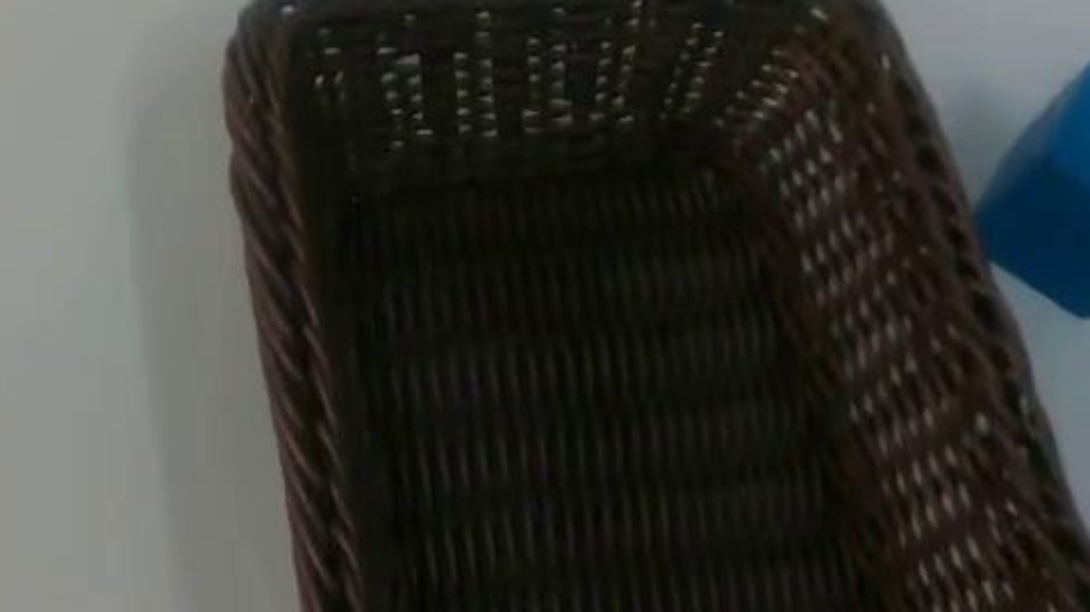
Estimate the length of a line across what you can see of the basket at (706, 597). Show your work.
Real size ≈ 18.9 cm
Edges: (292, 520), (1036, 404)
Apparent size = √((1036 − 292)² + (520 − 404)²) = 753 px
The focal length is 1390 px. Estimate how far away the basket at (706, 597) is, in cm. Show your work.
Distance = focal length × real size / apparent size = 1390 × 18.9 / 753 = 34.9 cm
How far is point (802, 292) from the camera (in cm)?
42.0
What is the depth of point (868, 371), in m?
0.396
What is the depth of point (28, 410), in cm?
37.7
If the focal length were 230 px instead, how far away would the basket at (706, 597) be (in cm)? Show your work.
Distance = focal length × real size / apparent size = 230 × 18.9 / 753 = 5.8 cm
